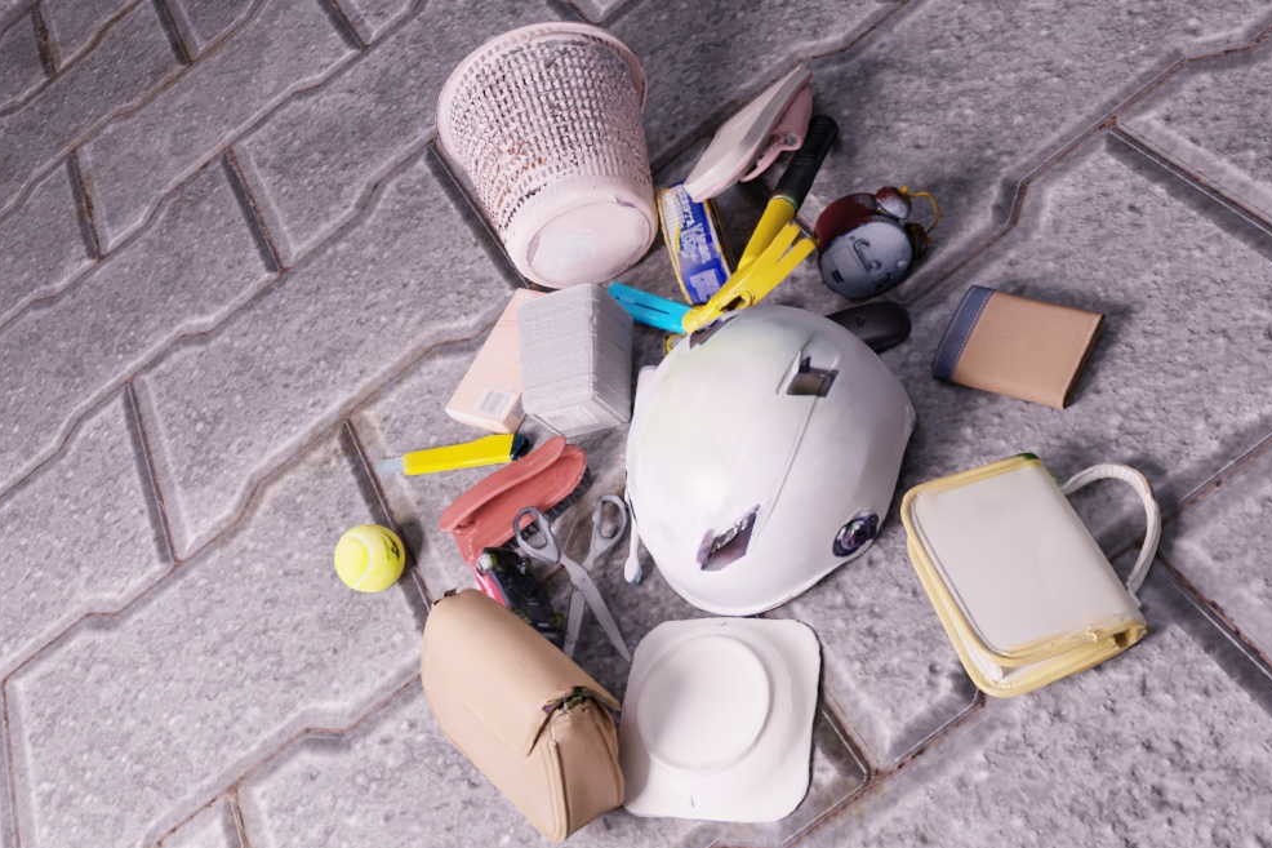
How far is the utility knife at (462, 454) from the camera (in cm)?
119.2
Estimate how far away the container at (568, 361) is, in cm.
111.8
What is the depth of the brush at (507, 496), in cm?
108.5
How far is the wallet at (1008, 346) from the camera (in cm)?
95.5
